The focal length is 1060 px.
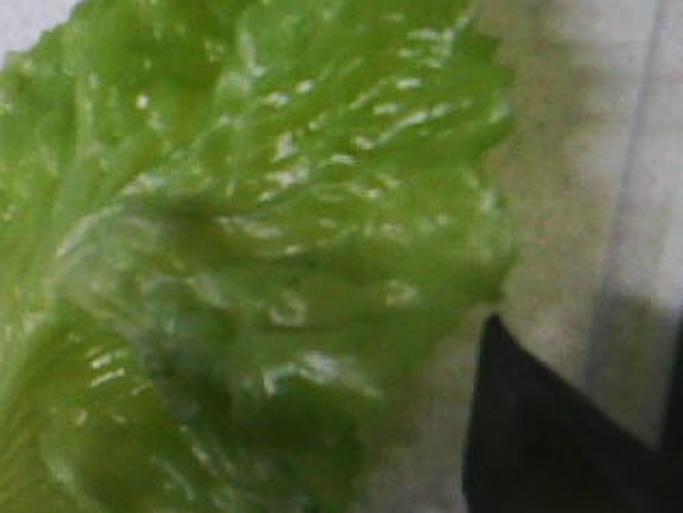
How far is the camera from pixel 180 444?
0.16 metres

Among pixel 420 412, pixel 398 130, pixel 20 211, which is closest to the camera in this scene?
pixel 398 130

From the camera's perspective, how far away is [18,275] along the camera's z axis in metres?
0.17

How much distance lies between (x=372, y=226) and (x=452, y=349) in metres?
0.03

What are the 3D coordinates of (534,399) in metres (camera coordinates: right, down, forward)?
(0.017, 0.013, 0.103)

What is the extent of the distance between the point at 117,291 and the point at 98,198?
0.069 feet

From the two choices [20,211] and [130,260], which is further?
[20,211]

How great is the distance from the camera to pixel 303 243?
0.14 metres

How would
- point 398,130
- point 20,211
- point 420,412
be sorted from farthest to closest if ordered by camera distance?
point 20,211 → point 420,412 → point 398,130

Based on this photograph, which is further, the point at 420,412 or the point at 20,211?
the point at 20,211

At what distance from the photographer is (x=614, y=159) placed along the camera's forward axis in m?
0.14

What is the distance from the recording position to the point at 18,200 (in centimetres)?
18.4

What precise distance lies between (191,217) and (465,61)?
0.138 ft

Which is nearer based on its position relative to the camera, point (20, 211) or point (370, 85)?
point (370, 85)

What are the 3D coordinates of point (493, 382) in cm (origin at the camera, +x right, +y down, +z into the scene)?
(1.5, 1.2, 11.0)

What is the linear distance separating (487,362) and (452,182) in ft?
0.08

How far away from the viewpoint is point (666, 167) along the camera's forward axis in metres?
0.14

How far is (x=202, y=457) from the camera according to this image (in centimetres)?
15.4

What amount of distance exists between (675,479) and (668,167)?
59 millimetres

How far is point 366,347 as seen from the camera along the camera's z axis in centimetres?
13.2

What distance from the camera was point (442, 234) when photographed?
0.419 ft

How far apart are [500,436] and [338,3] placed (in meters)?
0.06

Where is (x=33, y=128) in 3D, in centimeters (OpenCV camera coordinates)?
(-5.7, -2.3, 19.1)
